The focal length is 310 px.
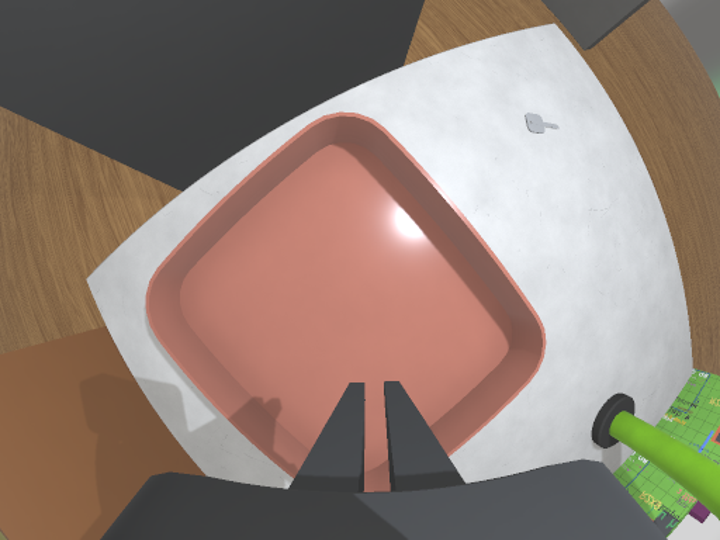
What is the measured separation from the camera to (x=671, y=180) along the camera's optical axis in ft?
3.77

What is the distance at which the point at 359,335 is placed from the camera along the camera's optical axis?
0.30 meters

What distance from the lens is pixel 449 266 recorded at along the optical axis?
30.5 centimetres

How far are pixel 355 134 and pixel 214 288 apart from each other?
20.9 cm

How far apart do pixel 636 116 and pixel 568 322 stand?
1.87 meters

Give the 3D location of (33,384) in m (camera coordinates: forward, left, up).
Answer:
(0.266, 0.528, -0.185)

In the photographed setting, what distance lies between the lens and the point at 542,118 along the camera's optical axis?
1.018 feet

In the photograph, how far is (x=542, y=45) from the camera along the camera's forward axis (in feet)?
1.03

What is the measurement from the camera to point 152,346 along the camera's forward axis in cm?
29.0

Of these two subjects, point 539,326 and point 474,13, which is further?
point 474,13

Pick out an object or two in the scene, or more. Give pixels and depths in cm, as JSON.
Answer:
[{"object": "key", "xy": [537, 124], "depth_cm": 31.0}, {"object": "bin", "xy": [343, 298], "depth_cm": 29.9}]

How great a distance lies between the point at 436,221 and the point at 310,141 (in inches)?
5.71

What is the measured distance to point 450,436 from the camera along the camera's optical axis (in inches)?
10.50

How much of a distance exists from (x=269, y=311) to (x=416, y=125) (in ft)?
0.82

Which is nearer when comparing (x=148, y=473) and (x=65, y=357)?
(x=65, y=357)

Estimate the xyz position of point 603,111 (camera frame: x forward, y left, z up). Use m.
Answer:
(0.321, -0.373, 0.242)

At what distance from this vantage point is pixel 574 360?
320 mm

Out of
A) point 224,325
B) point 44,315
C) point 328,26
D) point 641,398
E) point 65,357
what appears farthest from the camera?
point 44,315
